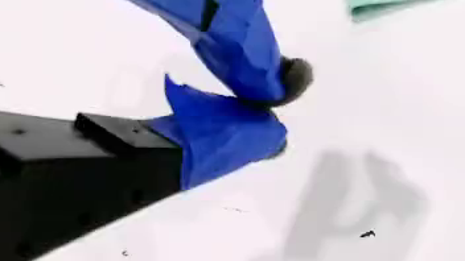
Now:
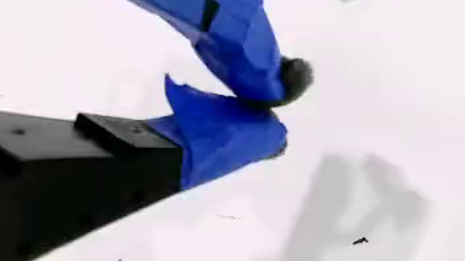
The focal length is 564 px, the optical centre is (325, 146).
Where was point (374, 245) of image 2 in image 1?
[377, 239]
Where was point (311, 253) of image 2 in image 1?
[312, 248]
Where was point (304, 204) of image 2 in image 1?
[305, 200]
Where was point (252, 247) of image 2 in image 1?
[254, 241]
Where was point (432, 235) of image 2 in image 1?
[432, 231]
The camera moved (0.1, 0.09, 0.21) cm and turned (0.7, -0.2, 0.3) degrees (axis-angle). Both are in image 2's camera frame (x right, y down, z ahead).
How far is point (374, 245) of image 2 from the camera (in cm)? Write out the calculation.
Match in image 1: (377, 239)
Lens distortion: too large to triangulate
Depth ≈ 17.2 cm
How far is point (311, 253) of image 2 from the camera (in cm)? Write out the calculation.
Match in image 1: (312, 248)
Lens distortion: too large to triangulate
Depth ≈ 18.6 cm
